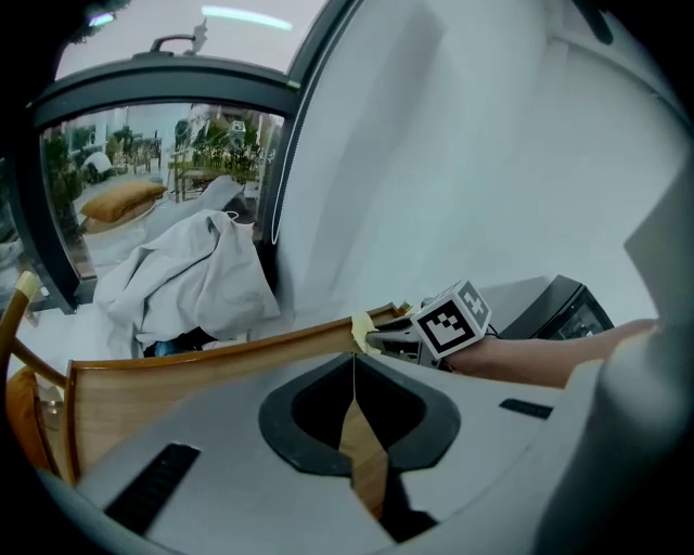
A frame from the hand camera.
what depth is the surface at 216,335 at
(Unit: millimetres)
About 311 millimetres
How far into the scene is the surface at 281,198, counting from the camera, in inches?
About 17.9 inches
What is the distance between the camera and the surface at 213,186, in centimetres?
About 49.2 centimetres
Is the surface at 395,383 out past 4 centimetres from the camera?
Yep
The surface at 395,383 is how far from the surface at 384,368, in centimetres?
About 1.5 centimetres
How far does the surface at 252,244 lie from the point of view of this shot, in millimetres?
About 358 millimetres
